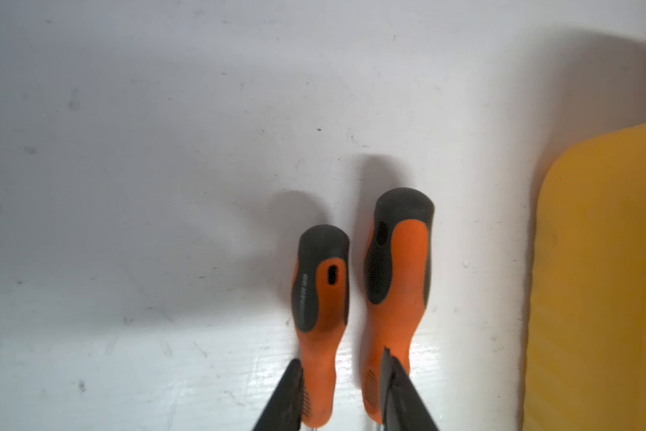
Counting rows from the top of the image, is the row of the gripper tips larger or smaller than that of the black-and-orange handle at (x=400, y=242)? The row number is larger for the gripper tips.
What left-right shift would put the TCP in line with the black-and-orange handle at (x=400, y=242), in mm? About 24 millimeters right, I think.
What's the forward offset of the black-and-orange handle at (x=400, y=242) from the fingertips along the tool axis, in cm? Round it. The black-and-orange handle at (x=400, y=242): 3 centimeters.
